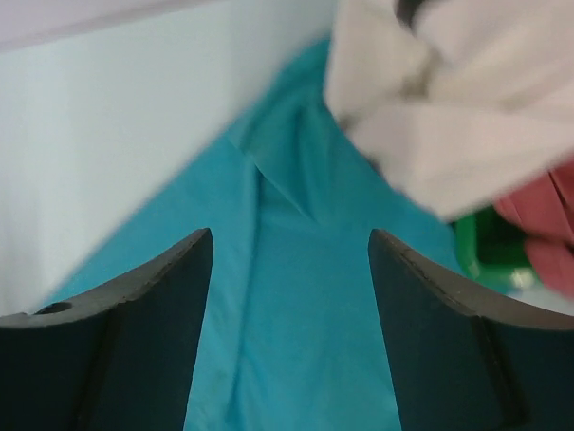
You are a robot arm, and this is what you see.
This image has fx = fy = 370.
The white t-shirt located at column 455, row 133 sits 241 millimetres from the camera.
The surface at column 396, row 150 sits 266 millimetres from the camera.
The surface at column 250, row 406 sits 371 millimetres from the camera.
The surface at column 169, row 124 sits 436 millimetres from the camera.
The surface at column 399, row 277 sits 107 millimetres from the camera.
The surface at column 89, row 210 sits 469 millimetres from the camera.
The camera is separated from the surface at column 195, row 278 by 119 millimetres.
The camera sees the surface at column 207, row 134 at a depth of 418 millimetres.
